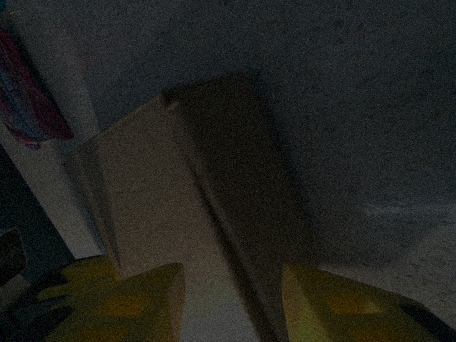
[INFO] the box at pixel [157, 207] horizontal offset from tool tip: Left by 0.04 metres
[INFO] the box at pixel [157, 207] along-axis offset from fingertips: 0.05 metres
